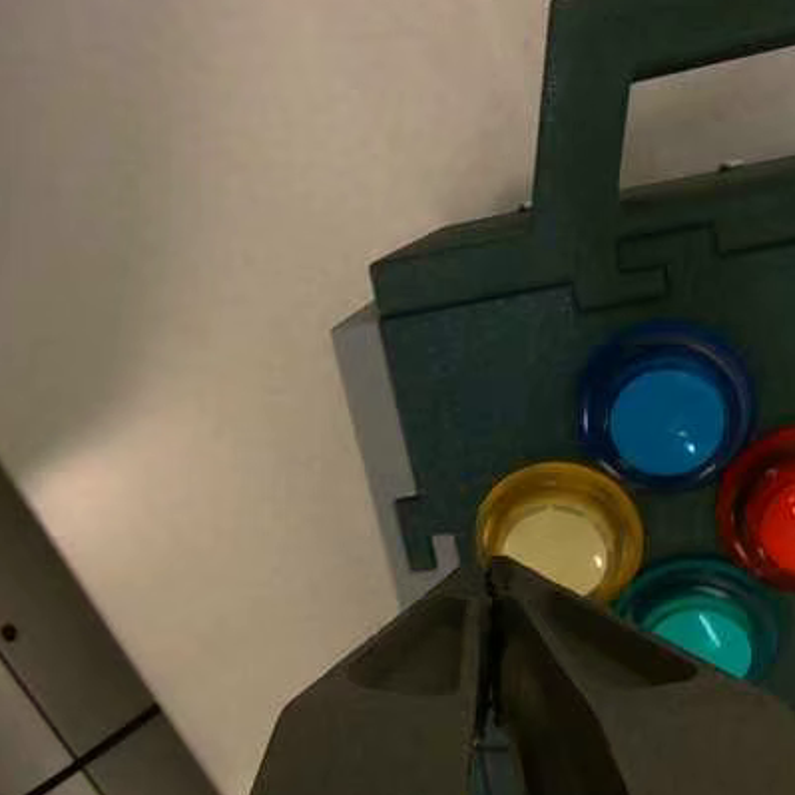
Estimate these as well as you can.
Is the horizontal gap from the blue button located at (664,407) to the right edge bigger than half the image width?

no

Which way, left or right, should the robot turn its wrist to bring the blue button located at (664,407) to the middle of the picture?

right

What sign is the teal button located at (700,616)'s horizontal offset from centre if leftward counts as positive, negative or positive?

negative

